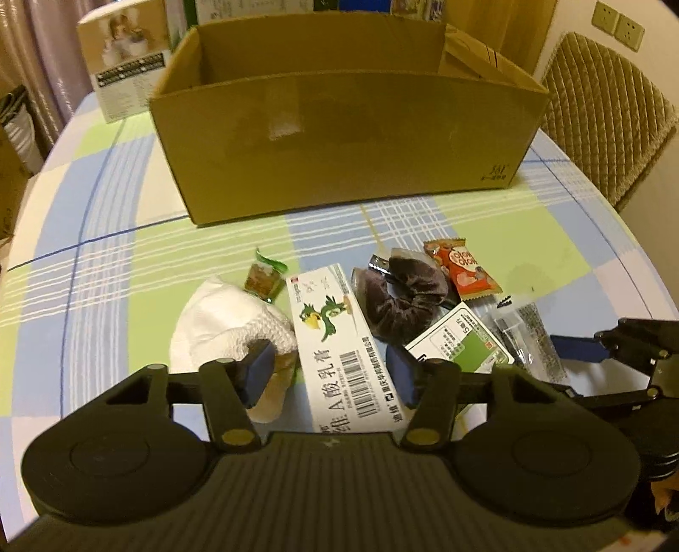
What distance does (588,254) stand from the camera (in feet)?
0.897

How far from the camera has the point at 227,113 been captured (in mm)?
182

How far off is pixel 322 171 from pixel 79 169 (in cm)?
34.4

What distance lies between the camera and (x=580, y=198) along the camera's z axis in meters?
0.329

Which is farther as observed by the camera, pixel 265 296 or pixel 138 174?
pixel 138 174

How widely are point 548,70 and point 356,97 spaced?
903 mm

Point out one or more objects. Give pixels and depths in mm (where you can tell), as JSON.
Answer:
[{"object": "brown scrunchie", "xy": [403, 297], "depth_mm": 207}, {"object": "white cloth", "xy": [221, 323], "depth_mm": 170}, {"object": "quilted chair", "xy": [603, 115]}, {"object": "open cardboard box", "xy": [340, 140], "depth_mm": 224}, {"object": "green bird", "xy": [329, 325]}]

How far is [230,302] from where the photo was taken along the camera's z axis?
6.94 inches

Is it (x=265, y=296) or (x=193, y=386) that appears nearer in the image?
(x=193, y=386)

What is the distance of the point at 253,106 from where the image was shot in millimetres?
182

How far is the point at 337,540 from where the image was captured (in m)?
0.035

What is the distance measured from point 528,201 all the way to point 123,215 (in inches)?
17.55

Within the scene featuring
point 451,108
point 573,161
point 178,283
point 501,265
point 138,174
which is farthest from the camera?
point 573,161

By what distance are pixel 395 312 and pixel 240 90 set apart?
6.79 inches

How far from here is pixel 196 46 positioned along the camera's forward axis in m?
0.264

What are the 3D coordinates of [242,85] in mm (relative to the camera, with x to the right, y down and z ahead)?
(-55, -114, 167)

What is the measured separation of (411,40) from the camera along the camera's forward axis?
1.095 ft

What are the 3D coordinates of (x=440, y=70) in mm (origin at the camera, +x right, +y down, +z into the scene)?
(157, -287, 372)
